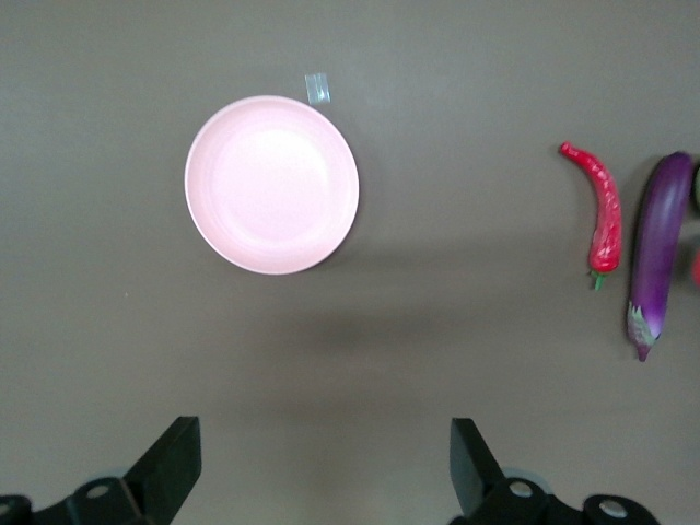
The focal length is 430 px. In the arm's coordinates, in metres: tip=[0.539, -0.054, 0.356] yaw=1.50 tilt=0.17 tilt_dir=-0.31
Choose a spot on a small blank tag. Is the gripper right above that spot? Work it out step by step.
Small blank tag: at (317, 82)
Spot straight below the gripper: (356, 243)
Error right in the picture ≈ -0.040 m
Error up in the picture ≈ 0.184 m
Picture right, in the arm's axes = (cos(yaw), sin(yaw)) = (cos(1.50), sin(1.50)) = (0.071, 0.997)
Picture up, in the arm's axes = (-sin(yaw), cos(yaw)) = (-0.997, 0.071)
Move = error right × picture right + error up × picture up = -0.040 × (0.071, 0.997) + 0.184 × (-0.997, 0.071) = (-0.186, -0.027) m
New position = tip + move = (0.539, -0.054) + (-0.186, -0.027) = (0.353, -0.081) m
Distance to move = √((-0.186)² + (-0.027)²) = 0.188 m
Lined up (within 0.02 m)? 0.188 ≥ 0.02, so no
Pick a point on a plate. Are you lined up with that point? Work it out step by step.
Plate: at (273, 185)
Spot straight below the gripper: (356, 243)
Error right in the picture ≈ -0.095 m
Error up in the picture ≈ 0.071 m
Picture right, in the arm's axes = (cos(yaw), sin(yaw)) = (cos(1.50), sin(1.50)) = (0.071, 0.997)
Picture up, in the arm's axes = (-sin(yaw), cos(yaw)) = (-0.997, 0.071)
Move = error right × picture right + error up × picture up = -0.095 × (0.071, 0.997) + 0.071 × (-0.997, 0.071) = (-0.078, -0.090) m
New position = tip + move = (0.539, -0.054) + (-0.078, -0.090) = (0.461, -0.144) m
Distance to move = √((-0.078)² + (-0.090)²) = 0.119 m
Lined up (within 0.02 m)? 0.119 ≥ 0.02, so no
